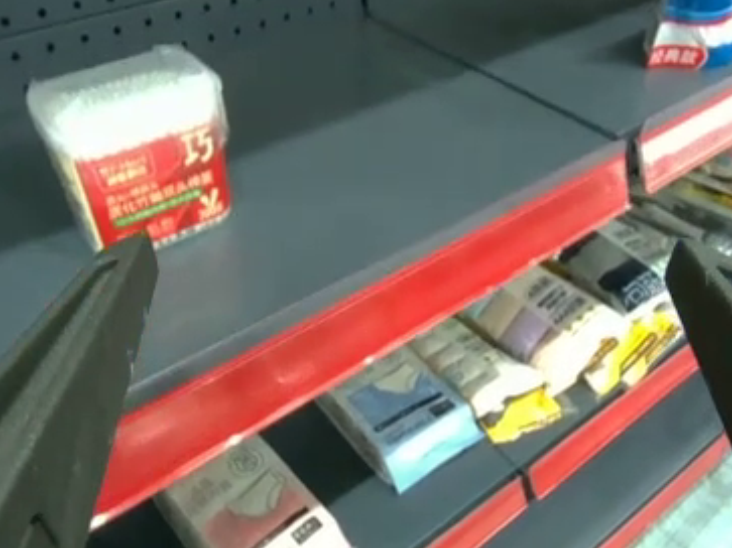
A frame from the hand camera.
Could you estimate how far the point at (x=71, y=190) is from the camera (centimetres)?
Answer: 35.4 cm.
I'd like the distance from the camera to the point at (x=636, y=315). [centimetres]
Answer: 81.4 cm.
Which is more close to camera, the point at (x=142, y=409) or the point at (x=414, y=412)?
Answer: The point at (x=142, y=409).
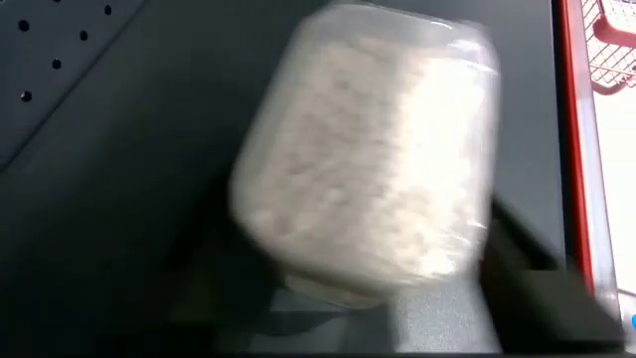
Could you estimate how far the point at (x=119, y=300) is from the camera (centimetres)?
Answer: 15.3 cm.
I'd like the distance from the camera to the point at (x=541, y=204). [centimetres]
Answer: 16.4 cm.
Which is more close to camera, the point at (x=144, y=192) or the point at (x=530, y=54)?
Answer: The point at (x=144, y=192).
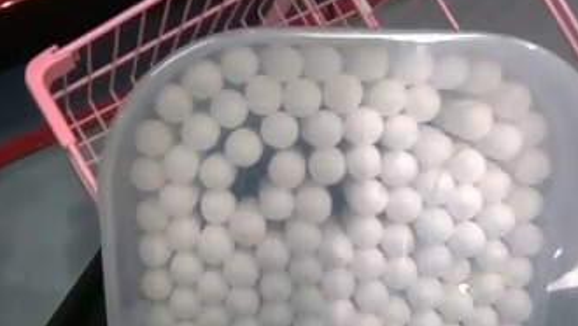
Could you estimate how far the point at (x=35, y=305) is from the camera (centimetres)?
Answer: 111.3 cm.
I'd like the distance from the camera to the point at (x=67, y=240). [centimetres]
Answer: 114.7 cm.
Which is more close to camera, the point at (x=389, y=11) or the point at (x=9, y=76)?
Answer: The point at (x=9, y=76).
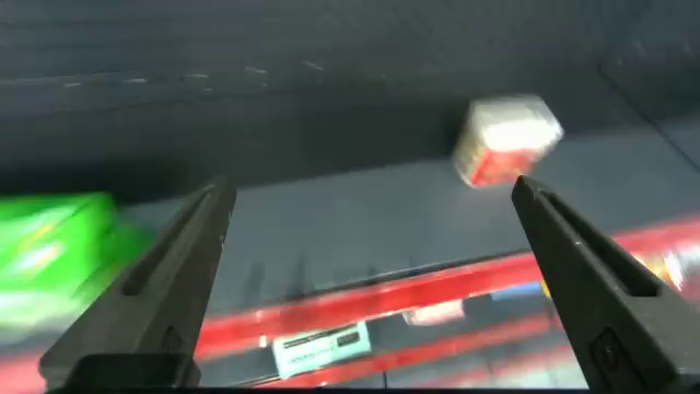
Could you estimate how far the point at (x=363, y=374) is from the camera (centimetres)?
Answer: 73.7 cm.
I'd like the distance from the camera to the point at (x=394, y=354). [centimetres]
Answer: 73.0 cm.
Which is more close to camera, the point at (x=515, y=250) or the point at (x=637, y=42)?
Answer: The point at (x=515, y=250).
